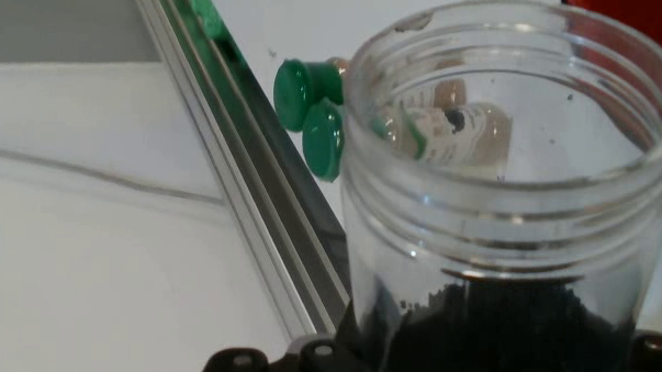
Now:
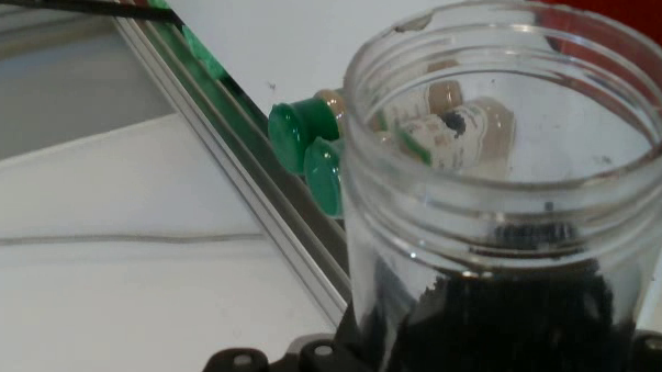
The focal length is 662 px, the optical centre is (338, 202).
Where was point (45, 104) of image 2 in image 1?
[30, 21]
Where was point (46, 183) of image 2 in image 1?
[13, 99]
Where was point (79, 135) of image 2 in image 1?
[58, 59]
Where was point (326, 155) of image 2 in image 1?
[330, 116]
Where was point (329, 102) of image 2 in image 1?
[341, 70]
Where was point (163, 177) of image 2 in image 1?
[134, 121]
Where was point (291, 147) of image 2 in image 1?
[295, 104]
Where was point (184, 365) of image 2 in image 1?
[116, 310]
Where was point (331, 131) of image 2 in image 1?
[338, 96]
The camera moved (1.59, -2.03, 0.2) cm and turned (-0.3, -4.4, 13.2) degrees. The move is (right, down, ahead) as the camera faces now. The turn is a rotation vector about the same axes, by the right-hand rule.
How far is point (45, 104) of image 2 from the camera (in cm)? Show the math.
In image 1: (30, 21)
Lens distortion: small
Corrected for the turn = (30, 21) rotated by (0.3, 4.4, -13.2) degrees = (57, 90)
Parallax in y = 90 - 104 = -14 px
Pixels from centre = 90 - 202 = -112 px
Depth = (focal length * move down - pixels from centre * move ahead) / parallax = (662 * (-2.03) - (-112) * 0.2) / (-14) = (-1343.86 - (-22.4)) / (-14) = -1321.46 / (-14) = 94.4 cm
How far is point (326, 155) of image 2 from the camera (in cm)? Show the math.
In image 1: (330, 116)
Lens distortion: small
Corrected for the turn = (330, 116) rotated by (0.3, 4.4, -13.2) degrees = (361, 111)
Parallax in y = 111 - 155 = -44 px
Pixels from centre = 111 - 202 = -91 px
Depth = (focal length * move down - pixels from centre * move ahead) / parallax = (662 * (-2.03) - (-91) * 0.2) / (-44) = (-1343.86 - (-18.2)) / (-44) = -1325.66 / (-44) = 30.1 cm
